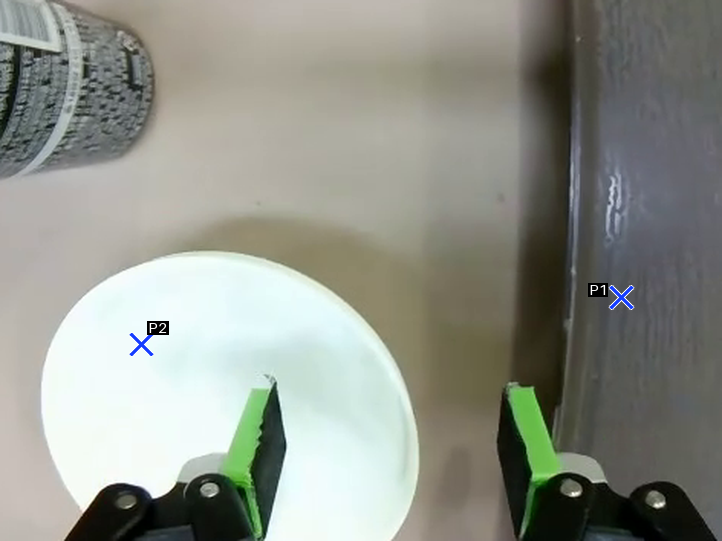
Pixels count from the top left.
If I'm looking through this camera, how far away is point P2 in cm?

Looks like 14.5 cm.

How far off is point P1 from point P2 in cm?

It comes to 15.4 cm.

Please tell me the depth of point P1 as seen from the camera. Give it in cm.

17.6 cm.

